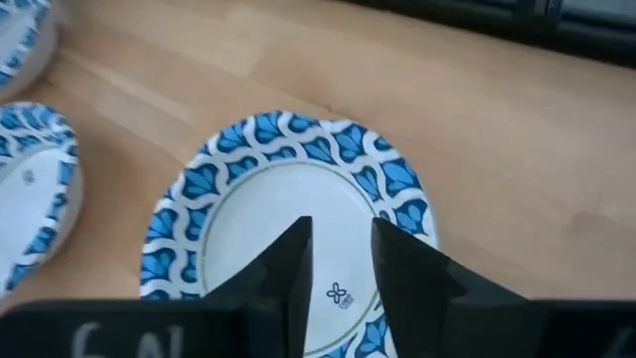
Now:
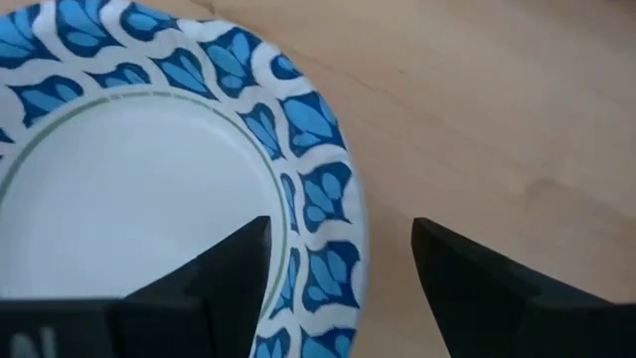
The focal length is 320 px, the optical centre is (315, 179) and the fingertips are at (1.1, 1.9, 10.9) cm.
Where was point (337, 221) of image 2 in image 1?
[419, 234]
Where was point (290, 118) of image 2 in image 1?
[387, 173]
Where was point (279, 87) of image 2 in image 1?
[379, 155]
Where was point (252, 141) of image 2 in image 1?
[360, 191]
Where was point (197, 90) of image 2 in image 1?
[325, 160]
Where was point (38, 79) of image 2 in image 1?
[238, 158]
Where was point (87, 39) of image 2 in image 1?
[268, 135]
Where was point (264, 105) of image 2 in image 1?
[370, 167]
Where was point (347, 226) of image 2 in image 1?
[425, 237]
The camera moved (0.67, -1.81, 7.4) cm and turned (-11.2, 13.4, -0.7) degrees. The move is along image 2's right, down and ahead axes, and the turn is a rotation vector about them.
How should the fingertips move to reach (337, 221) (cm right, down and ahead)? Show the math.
In image 1: (419, 234)
Lens distortion: small
Without the rotation = (419, 234) rotated by (11.2, -13.4, 0.7) degrees = (339, 170)
Disparity in y = 170 − 221 = -51 px
Pixels from centre = 170 − 179 = -9 px
Depth = (focal length × move down − pixels from centre × move ahead) ÷ disparity = (320 × (-1.81) − (-9) × 7.4) ÷ (-51) = (-579.2 − (-66.6)) ÷ (-51) = -512.6 ÷ (-51) = 10.1 cm
Right of the camera = (x − centre x) × depth ÷ focal length = (337 − 315) × 10.1 ÷ 320 = 0.7 cm
Down from the camera = (y − centre y) × depth ÷ focal length = (221 − 179) × 10.1 ÷ 320 = 1.3 cm
Offset = (right, down, depth) − fingertips = (0.7, 1.3, 10.1) − (1.1, 1.9, 10.9) = (-0.4, -0.6, -0.8) cm
Between the fingers? yes
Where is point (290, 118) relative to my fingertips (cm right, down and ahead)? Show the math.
In image 1: (387, 173)
Lens distortion: small
Without the rotation = (387, 173) rotated by (11.2, -13.4, 0.7) degrees = (312, 110)
Disparity in x = 312 − 290 = 22 px
Pixels from centre = 312 − 315 = -3 px
Depth = (focal length × move right − pixels from centre × move ahead) ÷ disparity = (320 × 0.67 − (-3) × 7.4) ÷ 22 = (214.4 − (-22.2)) ÷ 22 = 236.6 ÷ 22 = 10.8 cm
Right of the camera = (x − centre x) × depth ÷ focal length = (290 − 315) × 10.8 ÷ 320 = -0.8 cm
Down from the camera = (y − centre y) × depth ÷ focal length = (118 − 179) × 10.8 ÷ 320 = -2.1 cm
Offset = (right, down, depth) − fingertips = (-0.8, -2.1, 10.8) − (1.1, 1.9, 10.9) = (-1.9, -4.0, -0.1) cm
Between the fingers? no
